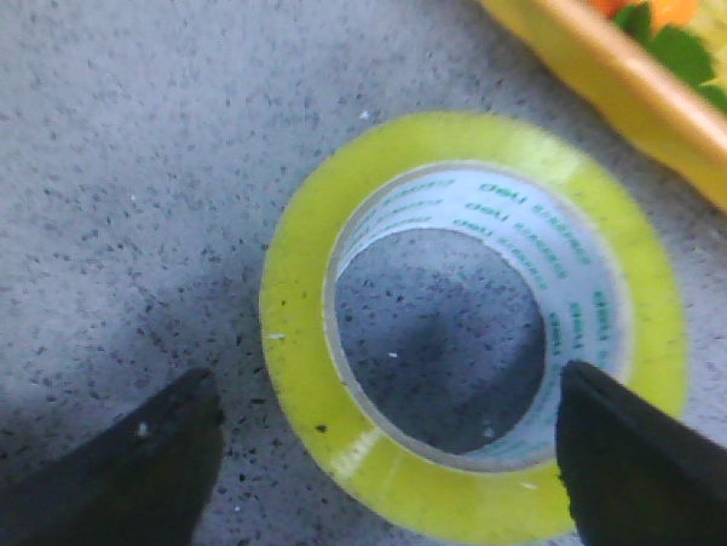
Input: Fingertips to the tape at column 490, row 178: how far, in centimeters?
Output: About 7.9 centimetres.
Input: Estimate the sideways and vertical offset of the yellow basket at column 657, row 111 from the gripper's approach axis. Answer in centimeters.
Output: 7.7 centimetres right and 5.3 centimetres up.
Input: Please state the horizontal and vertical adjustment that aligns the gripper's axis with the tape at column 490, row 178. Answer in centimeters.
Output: 2.9 centimetres right and 3.7 centimetres up.
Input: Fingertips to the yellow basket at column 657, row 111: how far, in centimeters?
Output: About 11.9 centimetres.
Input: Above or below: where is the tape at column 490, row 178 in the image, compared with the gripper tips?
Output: Above.
